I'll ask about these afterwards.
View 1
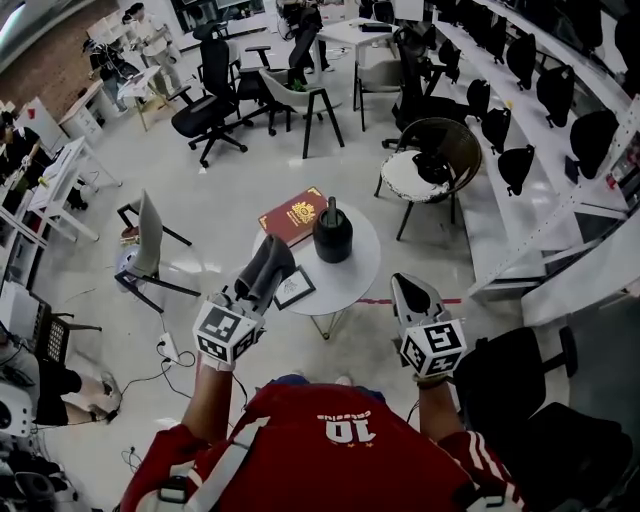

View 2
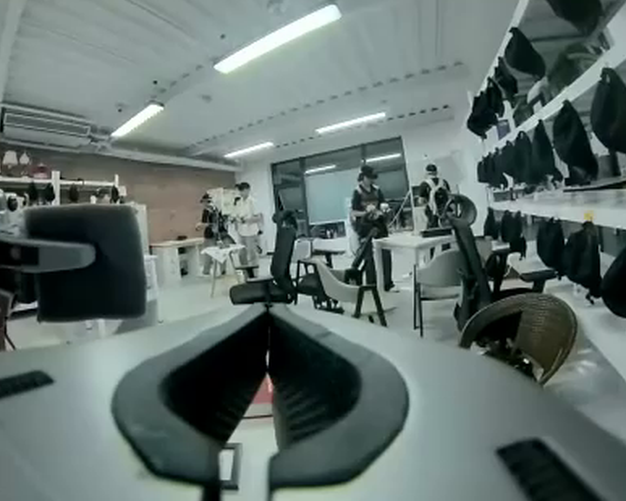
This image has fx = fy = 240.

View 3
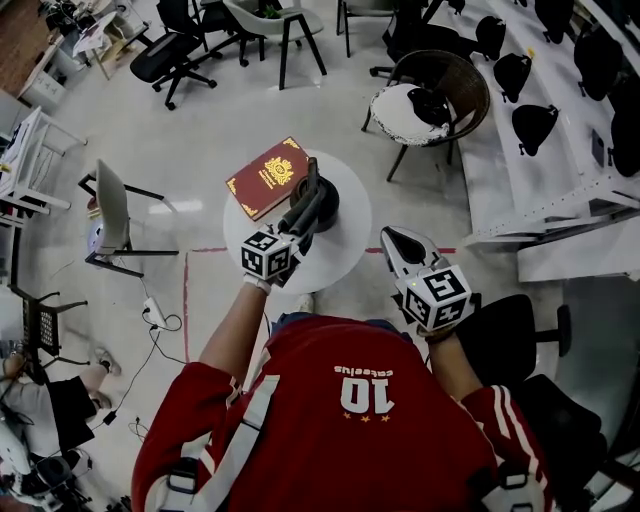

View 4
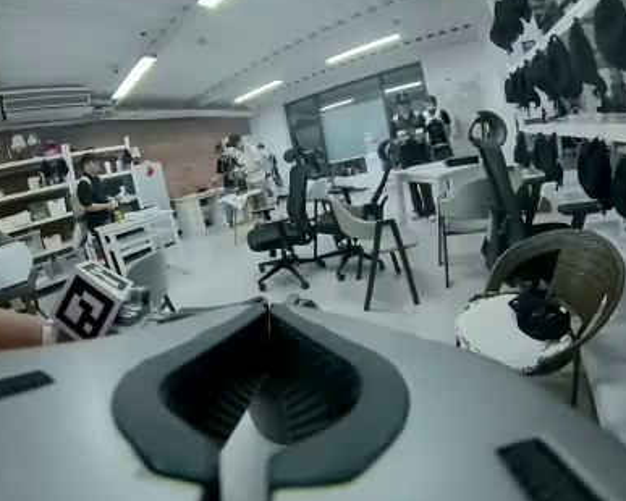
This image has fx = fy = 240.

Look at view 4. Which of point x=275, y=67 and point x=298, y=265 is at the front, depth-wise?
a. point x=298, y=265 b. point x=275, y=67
a
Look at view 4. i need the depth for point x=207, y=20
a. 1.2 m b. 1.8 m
b
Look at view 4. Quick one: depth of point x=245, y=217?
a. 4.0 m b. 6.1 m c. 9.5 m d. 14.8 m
a
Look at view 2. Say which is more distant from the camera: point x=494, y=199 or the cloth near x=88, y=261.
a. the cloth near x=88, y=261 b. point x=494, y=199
b
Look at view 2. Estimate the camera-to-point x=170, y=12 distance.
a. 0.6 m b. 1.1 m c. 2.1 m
b
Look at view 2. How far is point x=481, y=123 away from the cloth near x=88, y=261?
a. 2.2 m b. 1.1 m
a
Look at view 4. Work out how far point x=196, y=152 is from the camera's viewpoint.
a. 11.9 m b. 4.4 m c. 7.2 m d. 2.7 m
b
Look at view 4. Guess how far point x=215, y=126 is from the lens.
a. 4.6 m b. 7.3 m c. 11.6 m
a
